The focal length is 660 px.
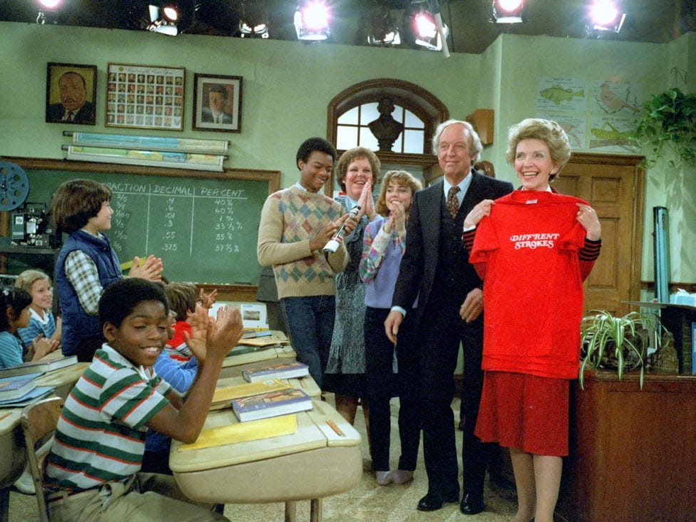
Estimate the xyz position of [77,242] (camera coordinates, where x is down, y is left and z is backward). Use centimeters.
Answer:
(-7, 100, -242)

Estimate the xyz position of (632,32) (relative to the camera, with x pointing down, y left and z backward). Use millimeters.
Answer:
(-1944, -2417, -5616)

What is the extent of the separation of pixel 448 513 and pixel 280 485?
148cm

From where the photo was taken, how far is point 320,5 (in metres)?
5.08

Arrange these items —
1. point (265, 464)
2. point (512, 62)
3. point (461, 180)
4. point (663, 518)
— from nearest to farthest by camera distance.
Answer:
point (265, 464) < point (663, 518) < point (461, 180) < point (512, 62)

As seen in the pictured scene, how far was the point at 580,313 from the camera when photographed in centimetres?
215

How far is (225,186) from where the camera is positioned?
558 cm

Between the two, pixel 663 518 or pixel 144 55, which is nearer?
pixel 663 518

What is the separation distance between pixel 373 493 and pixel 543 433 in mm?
901

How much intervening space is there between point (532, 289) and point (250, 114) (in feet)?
13.1

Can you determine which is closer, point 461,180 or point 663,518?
point 663,518

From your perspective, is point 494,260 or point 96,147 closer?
point 494,260

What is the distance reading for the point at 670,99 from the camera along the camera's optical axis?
5.14 m

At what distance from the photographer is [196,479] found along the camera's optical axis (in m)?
1.21

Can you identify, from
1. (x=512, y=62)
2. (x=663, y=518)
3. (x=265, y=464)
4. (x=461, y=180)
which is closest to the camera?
(x=265, y=464)

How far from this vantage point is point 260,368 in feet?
7.17

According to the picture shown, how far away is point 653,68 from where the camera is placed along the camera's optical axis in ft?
17.6

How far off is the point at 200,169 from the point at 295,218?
9.06 ft

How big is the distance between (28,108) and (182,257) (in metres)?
1.75

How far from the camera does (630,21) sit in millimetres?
5608

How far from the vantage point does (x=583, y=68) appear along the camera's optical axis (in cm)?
535

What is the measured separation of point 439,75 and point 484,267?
149 inches

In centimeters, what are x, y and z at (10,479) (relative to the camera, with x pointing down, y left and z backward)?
(46, 71, -139)
